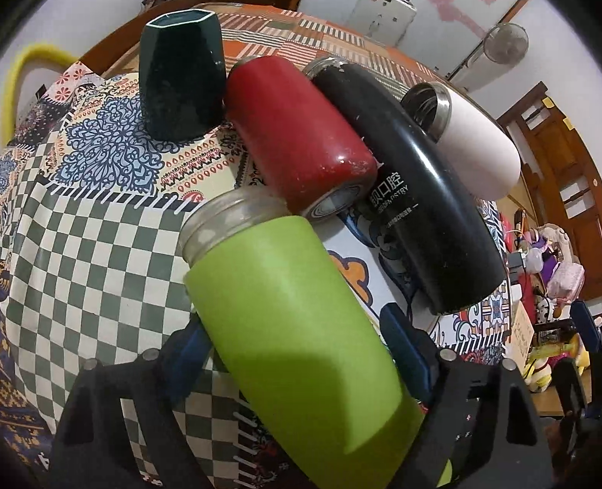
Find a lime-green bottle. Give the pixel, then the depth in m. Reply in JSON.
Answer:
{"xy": [300, 334], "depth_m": 0.071}

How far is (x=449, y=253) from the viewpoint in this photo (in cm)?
11.2

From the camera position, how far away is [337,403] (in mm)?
65

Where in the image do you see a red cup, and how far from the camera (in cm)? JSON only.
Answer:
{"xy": [300, 138], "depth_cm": 10.4}

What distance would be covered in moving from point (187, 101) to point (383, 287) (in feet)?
0.593

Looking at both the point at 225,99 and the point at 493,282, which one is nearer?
the point at 493,282

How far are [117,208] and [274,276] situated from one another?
12.4 centimetres

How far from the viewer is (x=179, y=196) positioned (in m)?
0.133

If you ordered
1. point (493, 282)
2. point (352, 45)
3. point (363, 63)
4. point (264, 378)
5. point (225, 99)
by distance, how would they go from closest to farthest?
point (264, 378)
point (493, 282)
point (225, 99)
point (363, 63)
point (352, 45)

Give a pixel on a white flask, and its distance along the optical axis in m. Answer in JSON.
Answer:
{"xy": [481, 141], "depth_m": 0.139}

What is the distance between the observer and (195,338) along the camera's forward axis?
0.270 feet

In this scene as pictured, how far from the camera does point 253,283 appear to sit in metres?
0.074

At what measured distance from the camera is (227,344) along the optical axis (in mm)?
76

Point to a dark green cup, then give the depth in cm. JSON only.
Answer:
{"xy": [182, 76], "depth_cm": 10.5}

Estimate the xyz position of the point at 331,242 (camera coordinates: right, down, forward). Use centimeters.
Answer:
(1.9, -0.1, 14.8)

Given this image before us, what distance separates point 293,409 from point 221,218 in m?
0.072

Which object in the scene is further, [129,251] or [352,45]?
[352,45]

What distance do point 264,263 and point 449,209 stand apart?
10.3cm

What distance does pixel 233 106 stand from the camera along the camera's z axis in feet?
0.417

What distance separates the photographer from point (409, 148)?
4.69 inches

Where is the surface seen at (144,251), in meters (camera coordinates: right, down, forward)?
(-0.091, 0.004, 0.116)

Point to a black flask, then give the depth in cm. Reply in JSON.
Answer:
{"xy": [411, 188], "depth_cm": 11.9}
